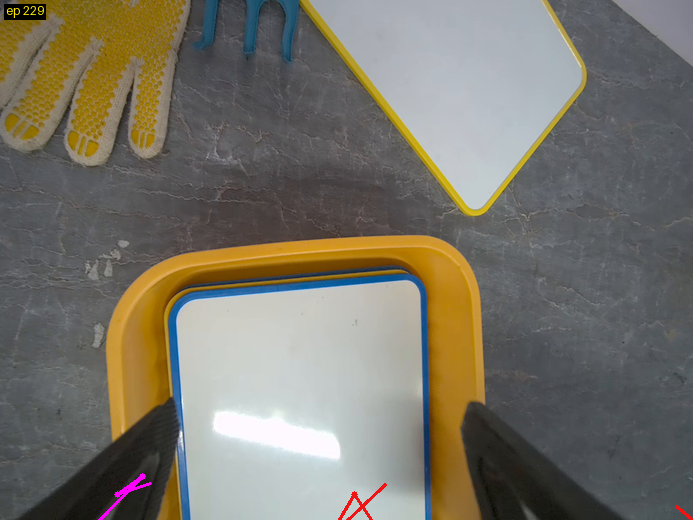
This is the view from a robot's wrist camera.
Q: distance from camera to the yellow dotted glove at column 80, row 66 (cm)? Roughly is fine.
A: about 21 cm
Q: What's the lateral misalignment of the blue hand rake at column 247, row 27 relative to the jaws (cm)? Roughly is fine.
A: left: 5 cm
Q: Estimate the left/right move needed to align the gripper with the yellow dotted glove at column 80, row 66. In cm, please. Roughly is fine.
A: left: 16 cm
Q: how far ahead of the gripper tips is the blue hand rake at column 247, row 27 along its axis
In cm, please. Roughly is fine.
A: about 23 cm
